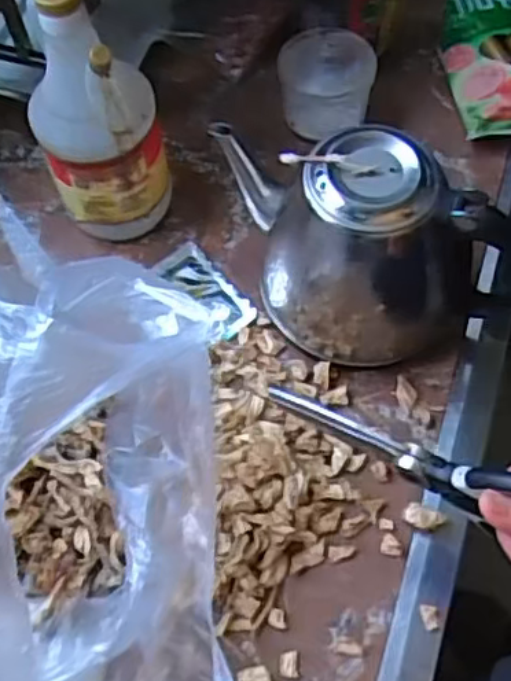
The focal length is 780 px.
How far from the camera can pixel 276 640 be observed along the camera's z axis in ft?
1.627

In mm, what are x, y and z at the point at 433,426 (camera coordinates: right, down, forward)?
(125, 60, 556)

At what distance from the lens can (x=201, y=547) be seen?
0.483 meters

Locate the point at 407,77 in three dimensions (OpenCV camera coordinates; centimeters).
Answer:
(13.9, -24.1, 70.2)

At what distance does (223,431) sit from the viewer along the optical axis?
0.549m

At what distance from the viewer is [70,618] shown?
478mm

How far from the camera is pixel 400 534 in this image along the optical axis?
1.701ft

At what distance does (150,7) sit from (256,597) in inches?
21.23

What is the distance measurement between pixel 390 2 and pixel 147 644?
0.523m

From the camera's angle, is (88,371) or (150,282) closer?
(88,371)

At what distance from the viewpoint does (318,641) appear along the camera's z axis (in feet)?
1.623

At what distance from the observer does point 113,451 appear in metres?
0.516

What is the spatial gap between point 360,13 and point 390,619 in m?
0.464

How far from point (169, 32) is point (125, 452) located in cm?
40.4

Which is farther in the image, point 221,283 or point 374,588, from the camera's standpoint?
point 221,283

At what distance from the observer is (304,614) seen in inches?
19.78

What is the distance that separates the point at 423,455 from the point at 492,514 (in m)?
0.052

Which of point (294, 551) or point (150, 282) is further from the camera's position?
point (294, 551)

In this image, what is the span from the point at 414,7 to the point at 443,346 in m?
0.378

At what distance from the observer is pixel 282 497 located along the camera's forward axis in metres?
0.520

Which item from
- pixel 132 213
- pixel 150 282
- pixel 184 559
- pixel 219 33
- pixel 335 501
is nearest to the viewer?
pixel 150 282

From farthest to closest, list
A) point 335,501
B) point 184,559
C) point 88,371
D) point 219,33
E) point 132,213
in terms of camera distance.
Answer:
point 219,33 → point 132,213 → point 335,501 → point 184,559 → point 88,371

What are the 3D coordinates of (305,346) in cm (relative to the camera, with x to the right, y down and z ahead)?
(3.7, 0.4, 57.2)
